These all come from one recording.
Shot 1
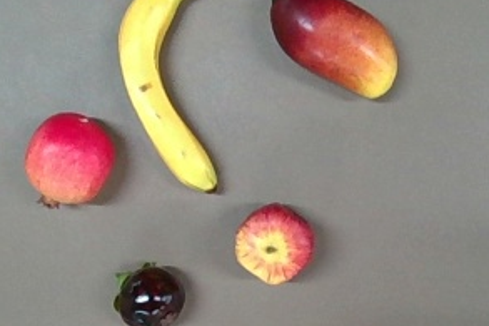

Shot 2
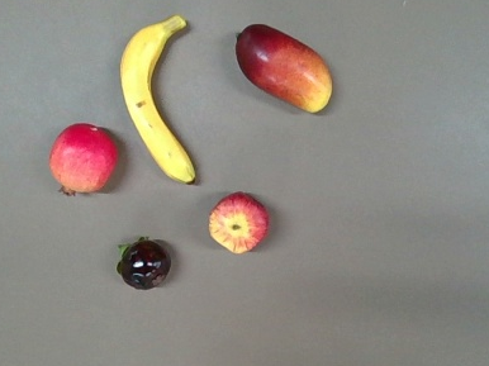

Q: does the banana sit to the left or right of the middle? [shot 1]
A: left
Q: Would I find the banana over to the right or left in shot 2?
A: left
